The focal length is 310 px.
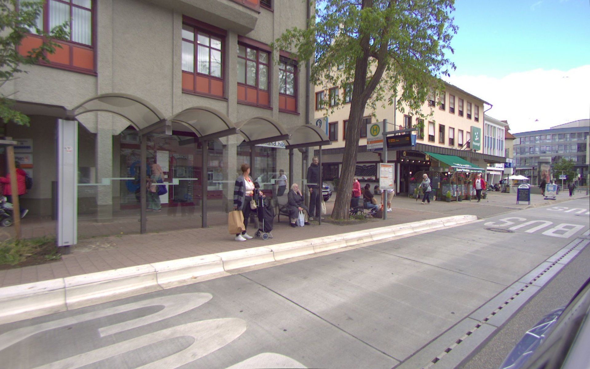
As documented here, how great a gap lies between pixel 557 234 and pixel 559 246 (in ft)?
6.22

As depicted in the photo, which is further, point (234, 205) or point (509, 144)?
point (509, 144)

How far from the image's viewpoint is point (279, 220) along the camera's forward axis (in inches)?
370

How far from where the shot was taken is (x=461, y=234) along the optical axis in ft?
27.0

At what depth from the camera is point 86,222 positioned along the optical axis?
8.20 m

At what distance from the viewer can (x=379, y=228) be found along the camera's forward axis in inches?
309

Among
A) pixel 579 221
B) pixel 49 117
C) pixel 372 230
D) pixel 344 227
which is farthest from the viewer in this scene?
pixel 579 221

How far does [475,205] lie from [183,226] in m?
15.8

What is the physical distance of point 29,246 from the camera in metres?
5.20

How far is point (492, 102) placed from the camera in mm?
33850

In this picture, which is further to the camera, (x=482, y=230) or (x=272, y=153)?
(x=272, y=153)

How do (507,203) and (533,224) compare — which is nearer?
(533,224)

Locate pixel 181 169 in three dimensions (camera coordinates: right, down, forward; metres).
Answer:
(-5.18, -0.54, 14.42)

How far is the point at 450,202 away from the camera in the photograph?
18.1 metres

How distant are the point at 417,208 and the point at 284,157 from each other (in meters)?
7.02

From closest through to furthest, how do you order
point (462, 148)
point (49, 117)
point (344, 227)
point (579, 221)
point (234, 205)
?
1. point (234, 205)
2. point (344, 227)
3. point (49, 117)
4. point (579, 221)
5. point (462, 148)

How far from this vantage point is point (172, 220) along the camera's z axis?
29.6 ft

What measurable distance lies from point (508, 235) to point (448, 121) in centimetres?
2276

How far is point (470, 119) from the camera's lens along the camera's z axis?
104ft

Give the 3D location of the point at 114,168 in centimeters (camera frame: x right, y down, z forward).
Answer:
(-613, -43, 1060)

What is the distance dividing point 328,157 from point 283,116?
1552 centimetres

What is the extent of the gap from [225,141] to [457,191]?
15.9m

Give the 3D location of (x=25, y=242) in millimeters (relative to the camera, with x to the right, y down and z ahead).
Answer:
(-5002, 1117, 5738)
